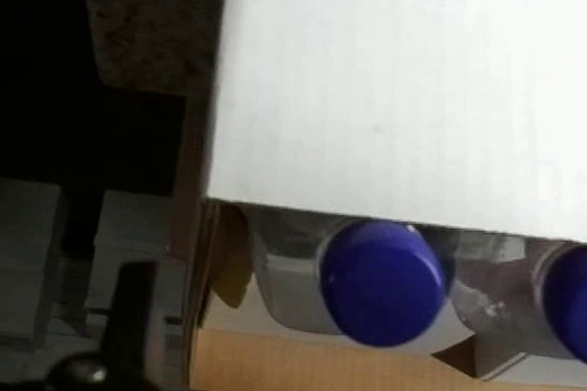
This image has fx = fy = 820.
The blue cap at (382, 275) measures 30 millimeters across.
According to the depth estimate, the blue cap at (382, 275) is 206 millimeters from the camera.
